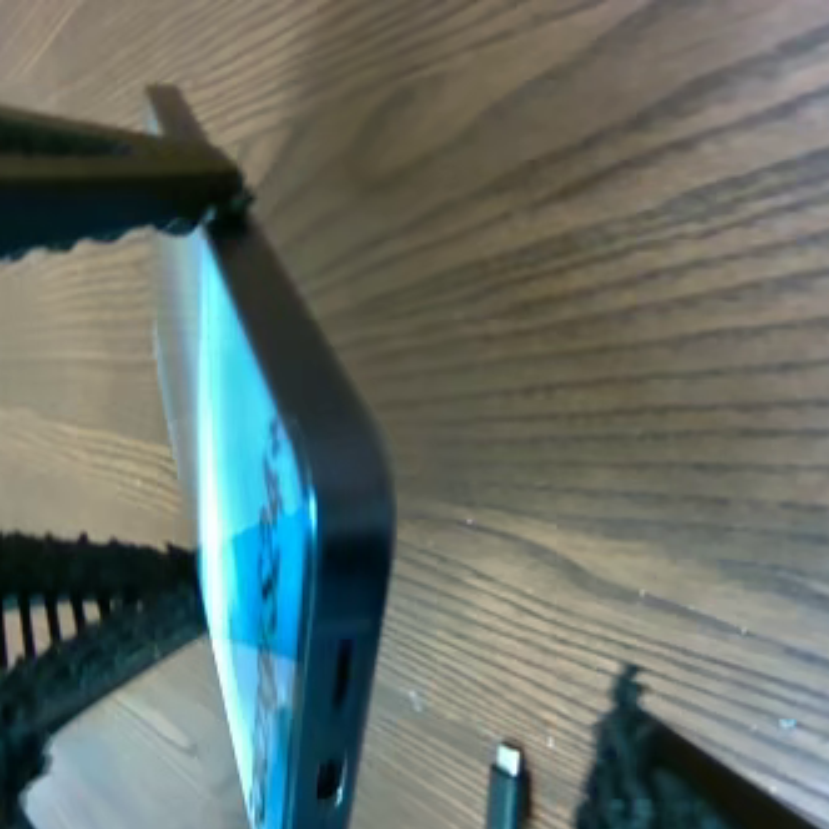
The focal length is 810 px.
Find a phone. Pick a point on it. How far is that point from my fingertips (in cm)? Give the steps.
Where the fingertips would meet: at (308, 743), depth ≈ 9.5 cm
Phone: at (270, 423), depth ≈ 7.3 cm
Forward = object depth - fingertip depth = 7.3 - 9.5 = -2.2 cm
Right of the fingertips ≈ -0.3 cm
Down from the fingertips ≈ -3.7 cm
Total distance = sqrt(forward^2 + right^2 + down^2) = sqrt((-2.2)^2 + (-0.3)^2 + (-3.7)^2) = 4.3 cm
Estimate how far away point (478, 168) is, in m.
0.21
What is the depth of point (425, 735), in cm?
27.0
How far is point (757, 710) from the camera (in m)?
0.17
